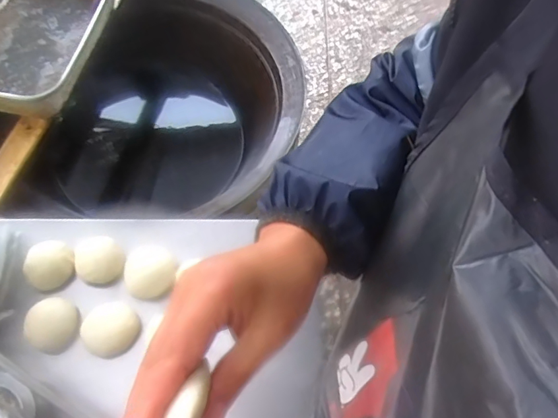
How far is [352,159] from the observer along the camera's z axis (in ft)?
0.97

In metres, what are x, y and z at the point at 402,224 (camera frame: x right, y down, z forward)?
(0.071, 0.009, 0.274)

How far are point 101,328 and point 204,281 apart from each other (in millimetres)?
326

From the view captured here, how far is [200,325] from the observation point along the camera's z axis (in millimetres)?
218

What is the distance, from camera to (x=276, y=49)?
2.990 ft

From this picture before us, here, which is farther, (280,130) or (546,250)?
(280,130)

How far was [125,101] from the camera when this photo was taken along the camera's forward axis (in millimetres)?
1273

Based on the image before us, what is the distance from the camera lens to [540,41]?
0.20 metres

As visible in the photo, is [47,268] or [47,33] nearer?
[47,268]

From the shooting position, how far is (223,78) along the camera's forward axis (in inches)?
37.76

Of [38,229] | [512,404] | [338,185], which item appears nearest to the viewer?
[512,404]

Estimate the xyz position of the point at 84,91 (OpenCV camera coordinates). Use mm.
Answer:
(-474, -288, 1154)

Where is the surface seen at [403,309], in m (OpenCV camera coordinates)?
(0.067, 0.054, 0.253)

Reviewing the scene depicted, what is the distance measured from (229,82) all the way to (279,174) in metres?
0.71

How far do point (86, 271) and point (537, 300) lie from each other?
489mm

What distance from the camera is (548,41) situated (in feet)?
0.63

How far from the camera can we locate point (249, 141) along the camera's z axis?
1.01 meters

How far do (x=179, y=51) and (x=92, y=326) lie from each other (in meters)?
0.60

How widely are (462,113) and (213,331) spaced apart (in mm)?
161

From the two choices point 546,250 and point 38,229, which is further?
point 38,229

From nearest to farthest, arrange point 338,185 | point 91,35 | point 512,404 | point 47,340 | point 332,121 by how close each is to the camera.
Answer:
point 512,404
point 338,185
point 332,121
point 47,340
point 91,35

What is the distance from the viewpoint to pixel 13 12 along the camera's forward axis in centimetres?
84.3

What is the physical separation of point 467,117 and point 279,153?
1.854 feet
